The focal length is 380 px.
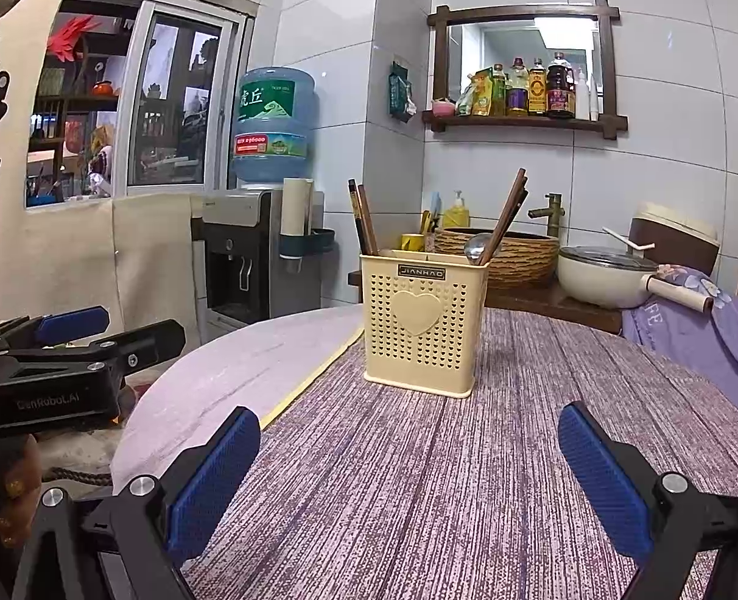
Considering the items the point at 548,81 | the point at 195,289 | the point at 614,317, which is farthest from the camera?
the point at 195,289

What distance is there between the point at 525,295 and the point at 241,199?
2.814 feet

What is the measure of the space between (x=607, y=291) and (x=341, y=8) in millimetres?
1282

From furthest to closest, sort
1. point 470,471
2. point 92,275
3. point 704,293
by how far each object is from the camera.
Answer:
1. point 92,275
2. point 704,293
3. point 470,471

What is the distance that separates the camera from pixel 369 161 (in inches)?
45.64

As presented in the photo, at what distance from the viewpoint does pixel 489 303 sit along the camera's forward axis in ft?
3.01

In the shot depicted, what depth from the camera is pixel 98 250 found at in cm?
91.0

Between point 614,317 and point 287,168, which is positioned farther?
point 287,168

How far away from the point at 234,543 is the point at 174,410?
20.5 centimetres

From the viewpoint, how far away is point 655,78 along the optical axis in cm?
84.8

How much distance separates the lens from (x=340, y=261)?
4.127 feet

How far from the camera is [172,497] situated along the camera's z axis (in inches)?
2.67

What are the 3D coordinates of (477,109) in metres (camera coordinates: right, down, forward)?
(0.375, -0.693, 1.188)

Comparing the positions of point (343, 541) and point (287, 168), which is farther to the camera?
point (287, 168)

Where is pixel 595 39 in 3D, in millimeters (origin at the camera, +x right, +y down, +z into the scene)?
(800, -970, 936)

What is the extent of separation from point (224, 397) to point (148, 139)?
109.1 cm

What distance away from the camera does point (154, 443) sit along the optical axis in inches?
11.85

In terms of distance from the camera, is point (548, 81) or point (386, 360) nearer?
point (386, 360)

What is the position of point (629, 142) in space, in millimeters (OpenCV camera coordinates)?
(881, -554, 976)

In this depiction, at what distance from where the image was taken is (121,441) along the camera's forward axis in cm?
29.2

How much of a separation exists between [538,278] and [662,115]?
79.3 cm

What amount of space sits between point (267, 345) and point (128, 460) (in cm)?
30.6

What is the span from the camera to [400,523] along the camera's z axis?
23.2cm
